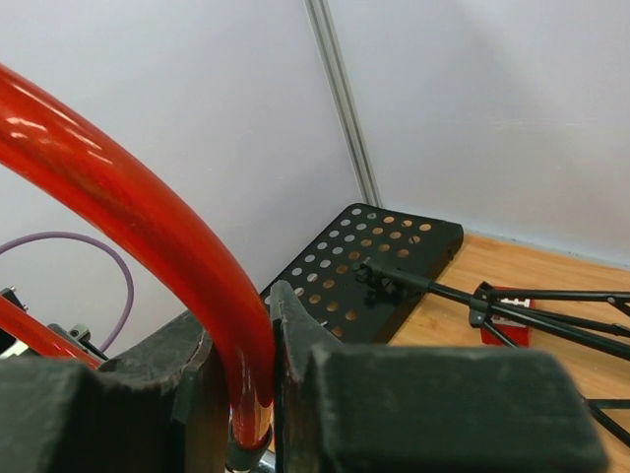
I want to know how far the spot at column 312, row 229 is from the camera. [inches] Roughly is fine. 39 inches or so.
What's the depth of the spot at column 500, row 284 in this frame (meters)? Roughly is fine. 0.77 meters.
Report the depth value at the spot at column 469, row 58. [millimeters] Maybe 715 millimeters.
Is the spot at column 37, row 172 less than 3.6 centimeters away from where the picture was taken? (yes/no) No
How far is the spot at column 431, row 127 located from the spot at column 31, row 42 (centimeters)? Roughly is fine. I get 69 centimeters.
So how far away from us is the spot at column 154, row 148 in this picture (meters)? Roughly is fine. 0.70 meters, roughly.
